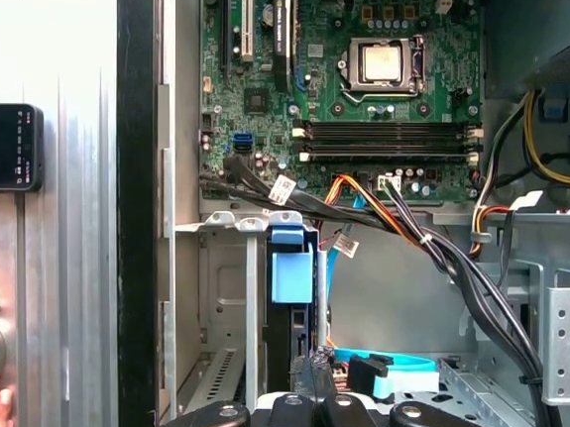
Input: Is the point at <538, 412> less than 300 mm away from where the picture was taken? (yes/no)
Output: yes
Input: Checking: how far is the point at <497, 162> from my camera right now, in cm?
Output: about 33.7 cm
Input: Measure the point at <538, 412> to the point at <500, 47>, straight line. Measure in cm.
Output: about 27.7 cm
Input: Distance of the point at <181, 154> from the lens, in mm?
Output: about 293 mm
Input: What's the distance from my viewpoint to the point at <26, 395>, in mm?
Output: about 365 mm
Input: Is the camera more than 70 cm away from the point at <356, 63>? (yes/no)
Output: no
